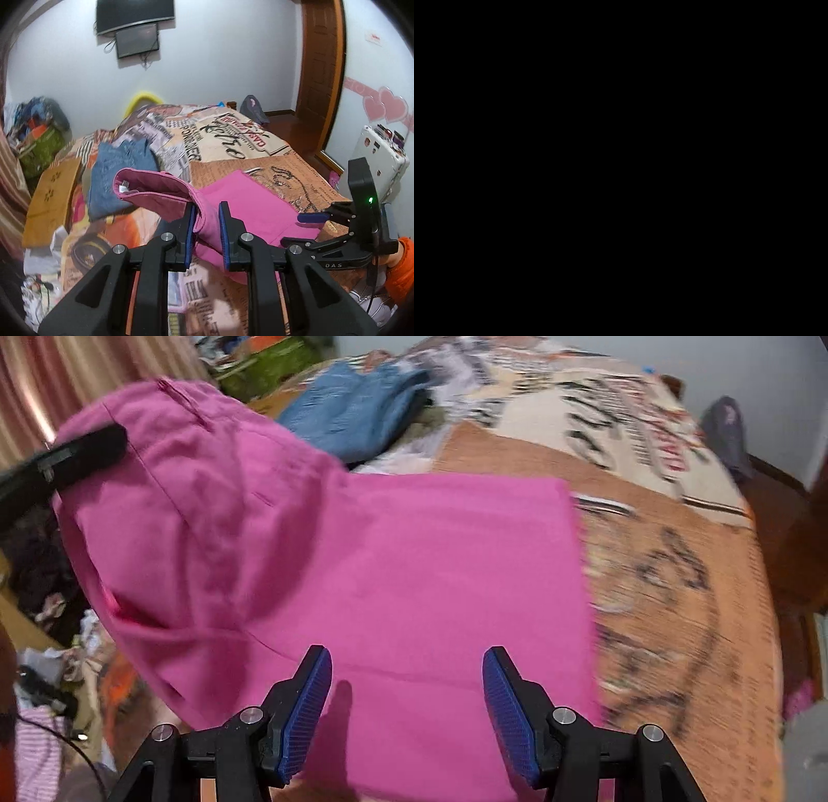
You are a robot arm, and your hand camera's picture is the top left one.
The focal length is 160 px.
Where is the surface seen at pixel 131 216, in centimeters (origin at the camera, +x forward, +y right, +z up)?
(34.7, -18.9, -12.2)

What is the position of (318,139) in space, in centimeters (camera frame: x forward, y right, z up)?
(159.5, 135.5, 32.8)

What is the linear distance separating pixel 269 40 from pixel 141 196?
2.171m

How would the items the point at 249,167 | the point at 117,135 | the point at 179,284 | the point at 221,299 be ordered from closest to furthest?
1. the point at 221,299
2. the point at 179,284
3. the point at 249,167
4. the point at 117,135

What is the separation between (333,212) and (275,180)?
25.3cm

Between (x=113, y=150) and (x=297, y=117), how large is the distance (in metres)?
2.452

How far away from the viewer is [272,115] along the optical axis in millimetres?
2096

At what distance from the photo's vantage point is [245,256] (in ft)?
0.217

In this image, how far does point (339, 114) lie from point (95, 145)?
1.863 m

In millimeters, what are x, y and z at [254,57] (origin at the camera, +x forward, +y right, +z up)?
(1492, 549, 1286)

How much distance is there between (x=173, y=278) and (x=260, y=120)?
166.7 centimetres

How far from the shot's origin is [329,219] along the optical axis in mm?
179

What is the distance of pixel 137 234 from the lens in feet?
1.000

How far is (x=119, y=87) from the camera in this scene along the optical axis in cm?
121.8

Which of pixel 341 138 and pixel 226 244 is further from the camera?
pixel 341 138

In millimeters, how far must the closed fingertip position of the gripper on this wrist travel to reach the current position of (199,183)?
276

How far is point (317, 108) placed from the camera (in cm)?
166.0

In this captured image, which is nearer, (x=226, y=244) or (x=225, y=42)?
(x=226, y=244)

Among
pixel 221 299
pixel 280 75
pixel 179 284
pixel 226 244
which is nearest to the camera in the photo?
pixel 226 244

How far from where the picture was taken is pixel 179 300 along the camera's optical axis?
0.166 meters

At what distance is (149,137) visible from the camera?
65.8cm

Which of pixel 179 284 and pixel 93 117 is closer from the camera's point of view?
pixel 179 284

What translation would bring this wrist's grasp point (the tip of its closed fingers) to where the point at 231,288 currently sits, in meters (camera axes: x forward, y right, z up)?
(0.037, 0.032, -0.131)

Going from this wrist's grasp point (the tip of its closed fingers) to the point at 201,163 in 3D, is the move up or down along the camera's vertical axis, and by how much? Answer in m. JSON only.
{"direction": "up", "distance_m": 0.042}

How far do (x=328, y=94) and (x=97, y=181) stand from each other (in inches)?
90.35

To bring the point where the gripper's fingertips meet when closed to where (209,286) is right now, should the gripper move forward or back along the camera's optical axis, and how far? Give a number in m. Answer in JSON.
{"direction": "forward", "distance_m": 0.048}

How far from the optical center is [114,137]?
728 mm
